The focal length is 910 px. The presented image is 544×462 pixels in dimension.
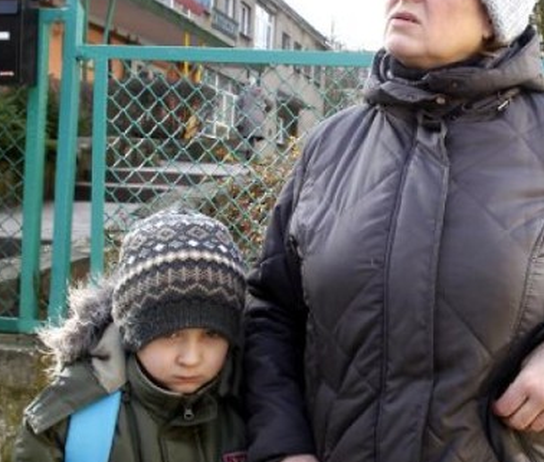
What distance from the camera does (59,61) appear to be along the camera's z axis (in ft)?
11.5

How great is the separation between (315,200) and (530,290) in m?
0.40

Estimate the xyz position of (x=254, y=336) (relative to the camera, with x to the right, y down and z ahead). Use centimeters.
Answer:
(-3, 20, 174)

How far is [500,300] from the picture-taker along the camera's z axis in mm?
1359

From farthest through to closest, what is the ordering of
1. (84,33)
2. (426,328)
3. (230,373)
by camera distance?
1. (84,33)
2. (230,373)
3. (426,328)

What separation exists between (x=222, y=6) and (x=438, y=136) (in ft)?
119

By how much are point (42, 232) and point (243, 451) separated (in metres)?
2.16

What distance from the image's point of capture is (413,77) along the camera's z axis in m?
1.50

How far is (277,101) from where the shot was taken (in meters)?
3.02

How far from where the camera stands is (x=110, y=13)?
1267 cm

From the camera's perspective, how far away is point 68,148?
316 centimetres

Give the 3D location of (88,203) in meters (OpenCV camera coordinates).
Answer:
(-0.74, -0.11, 3.64)

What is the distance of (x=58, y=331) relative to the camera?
178 centimetres

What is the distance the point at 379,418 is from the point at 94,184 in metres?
1.91

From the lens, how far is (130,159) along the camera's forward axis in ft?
10.2

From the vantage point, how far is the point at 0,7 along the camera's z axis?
10.5 feet

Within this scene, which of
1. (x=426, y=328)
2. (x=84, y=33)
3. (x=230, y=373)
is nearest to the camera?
(x=426, y=328)

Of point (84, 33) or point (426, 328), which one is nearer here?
point (426, 328)

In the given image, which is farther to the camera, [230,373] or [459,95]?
[230,373]

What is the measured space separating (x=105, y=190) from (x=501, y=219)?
6.44ft

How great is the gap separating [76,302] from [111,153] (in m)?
1.41

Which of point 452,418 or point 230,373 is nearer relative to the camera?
point 452,418

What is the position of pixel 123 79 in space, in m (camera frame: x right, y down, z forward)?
(-0.51, -0.51, 3.09)
